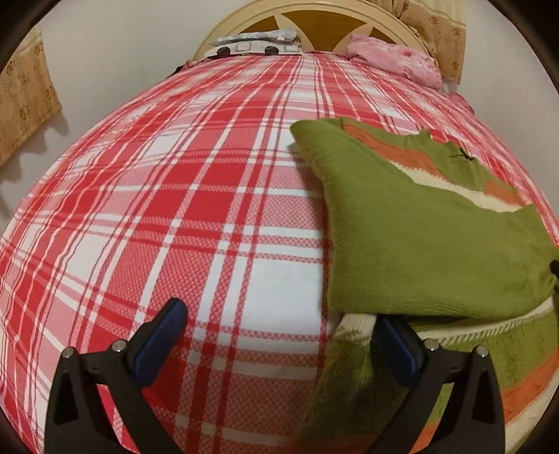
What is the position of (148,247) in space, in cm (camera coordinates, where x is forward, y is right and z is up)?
(13.2, -8.7, -0.7)

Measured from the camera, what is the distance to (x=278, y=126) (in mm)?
220

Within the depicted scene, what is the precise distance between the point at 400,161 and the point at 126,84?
6.279ft

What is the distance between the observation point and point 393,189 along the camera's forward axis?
4.76 inches

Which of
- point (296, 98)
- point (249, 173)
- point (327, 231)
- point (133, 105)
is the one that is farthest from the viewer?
point (133, 105)

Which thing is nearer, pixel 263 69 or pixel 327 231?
pixel 327 231

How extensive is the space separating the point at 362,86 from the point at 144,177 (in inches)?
20.22

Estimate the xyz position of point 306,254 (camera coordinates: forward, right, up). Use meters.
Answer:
(0.129, 0.020, -0.010)

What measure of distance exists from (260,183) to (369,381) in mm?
153

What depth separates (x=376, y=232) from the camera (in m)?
0.098

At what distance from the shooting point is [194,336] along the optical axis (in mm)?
99

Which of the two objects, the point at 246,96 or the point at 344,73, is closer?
the point at 246,96

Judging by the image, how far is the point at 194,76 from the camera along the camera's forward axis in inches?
20.74

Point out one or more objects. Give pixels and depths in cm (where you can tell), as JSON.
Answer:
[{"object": "patterned cloth", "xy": [254, 43]}, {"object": "rounded headboard", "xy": [314, 13]}, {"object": "bedspread", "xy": [157, 195], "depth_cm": 16.3}, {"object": "pink cloth", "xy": [394, 58]}]

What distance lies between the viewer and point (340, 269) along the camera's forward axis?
94 mm

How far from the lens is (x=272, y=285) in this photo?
117 mm

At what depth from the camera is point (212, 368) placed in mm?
90

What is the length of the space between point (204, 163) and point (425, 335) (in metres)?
0.214
